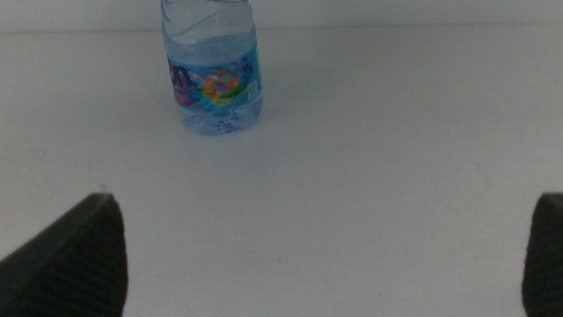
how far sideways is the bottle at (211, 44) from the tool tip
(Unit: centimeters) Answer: 6 centimeters to the left.
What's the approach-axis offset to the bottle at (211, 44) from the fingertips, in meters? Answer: Still 0.33 meters.
